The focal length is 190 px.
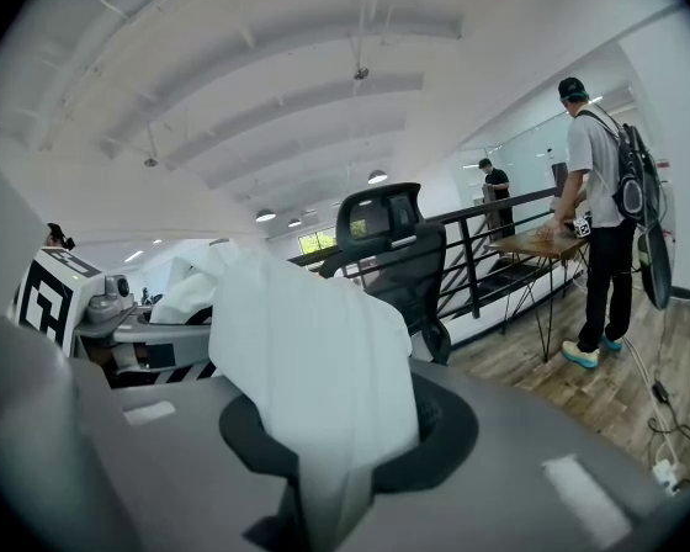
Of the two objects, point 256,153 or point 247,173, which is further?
point 247,173

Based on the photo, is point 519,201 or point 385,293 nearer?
point 385,293

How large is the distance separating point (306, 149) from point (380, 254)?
15.711 feet

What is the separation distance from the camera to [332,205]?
6.71 metres

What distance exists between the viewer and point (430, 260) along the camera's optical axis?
669 millimetres

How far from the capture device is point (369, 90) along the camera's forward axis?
2.53 m

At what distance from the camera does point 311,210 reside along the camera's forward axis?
676.0cm

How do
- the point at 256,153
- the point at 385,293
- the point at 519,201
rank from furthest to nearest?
the point at 256,153 > the point at 519,201 > the point at 385,293

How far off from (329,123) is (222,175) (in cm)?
295.0

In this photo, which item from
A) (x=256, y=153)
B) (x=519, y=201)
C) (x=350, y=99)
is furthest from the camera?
(x=256, y=153)

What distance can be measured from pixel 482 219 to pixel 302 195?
5.63m

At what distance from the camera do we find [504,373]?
872 millimetres

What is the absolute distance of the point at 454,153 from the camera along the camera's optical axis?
3.17m

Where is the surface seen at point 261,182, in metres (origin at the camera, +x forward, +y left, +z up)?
(4.897, 2.491, 2.715)

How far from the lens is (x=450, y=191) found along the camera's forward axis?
3.69 meters

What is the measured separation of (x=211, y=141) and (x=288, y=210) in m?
4.04

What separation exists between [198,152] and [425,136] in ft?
16.13

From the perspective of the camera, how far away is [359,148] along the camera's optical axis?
4601 millimetres

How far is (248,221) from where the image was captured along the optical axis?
6.09 m

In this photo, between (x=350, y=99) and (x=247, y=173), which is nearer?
(x=350, y=99)

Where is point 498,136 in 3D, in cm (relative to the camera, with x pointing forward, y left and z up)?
(271.1, -339.1, 307.5)

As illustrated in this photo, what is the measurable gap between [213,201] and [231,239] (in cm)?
126.7

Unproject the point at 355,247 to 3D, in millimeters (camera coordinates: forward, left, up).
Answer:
(543, -31, 86)
